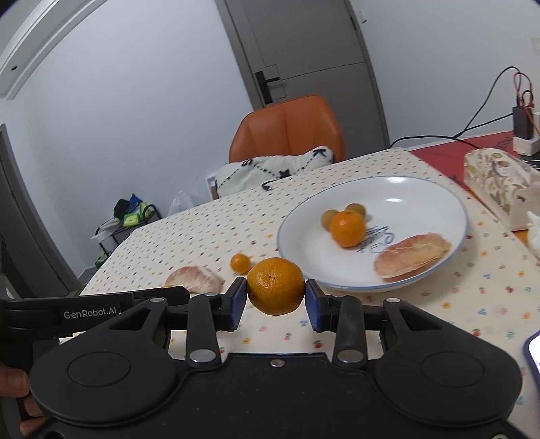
How far is the mandarin at 348,227 from where the picture was taken in inches? Answer: 10.3 in
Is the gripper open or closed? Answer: Closed around a fruit
Tell me whether the spot at pixel 101,113 is closer to the camera than the white plate at 422,196. Return a boolean. Answer: false
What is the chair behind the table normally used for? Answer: It is normally used for sitting on.
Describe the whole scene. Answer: A black gripper is holding a round orange fruit over a table with a speckled, patterned covering. A large white dish with more fruit and a brownish-pink piece sits on the table, with another similar piece and a small orange fruit lying nearby. Behind the table are an orange-brown chair, a grey door and pale walls.
